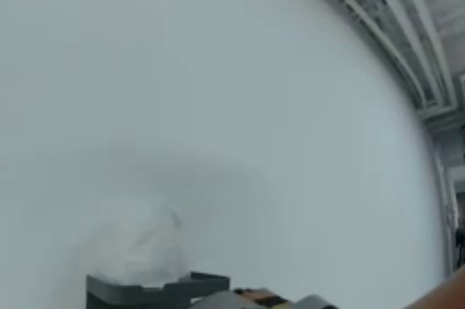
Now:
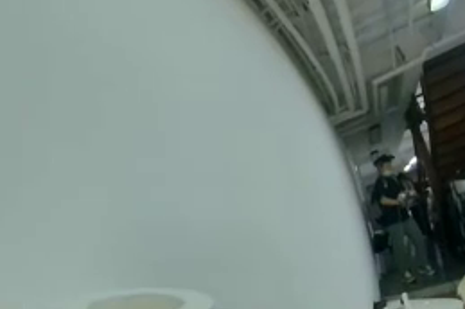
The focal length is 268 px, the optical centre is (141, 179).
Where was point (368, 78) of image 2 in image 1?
[455, 74]
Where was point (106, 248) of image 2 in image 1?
[200, 160]
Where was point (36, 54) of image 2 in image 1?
[175, 81]
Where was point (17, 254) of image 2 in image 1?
[172, 154]
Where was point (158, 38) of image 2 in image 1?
[233, 62]
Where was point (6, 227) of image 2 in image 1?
[169, 145]
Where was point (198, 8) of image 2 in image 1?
[266, 28]
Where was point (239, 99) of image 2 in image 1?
[290, 96]
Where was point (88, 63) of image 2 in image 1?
[196, 83]
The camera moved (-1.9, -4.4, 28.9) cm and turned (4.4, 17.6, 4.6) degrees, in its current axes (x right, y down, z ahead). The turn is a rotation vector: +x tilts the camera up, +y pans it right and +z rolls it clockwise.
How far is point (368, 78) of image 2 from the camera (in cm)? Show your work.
In image 1: (455, 74)
Lens distortion: too large to triangulate
Depth by eye ≈ 248.1 cm
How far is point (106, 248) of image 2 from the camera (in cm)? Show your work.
In image 1: (200, 160)
Lens distortion: small
Without the rotation = (200, 160) rotated by (-4.4, -17.6, -4.6) degrees = (116, 180)
Parallax in y = 180 - 248 = -68 px
Pixels from centre = 180 - 179 = 1 px
Depth = (focal length * move down - pixels from centre * move ahead) / parallax = (268 * (-4.4) - 1 * 28.9) / (-68) = (-1179.2 - 28.9) / (-68) = -1208.1 / (-68) = 17.8 cm
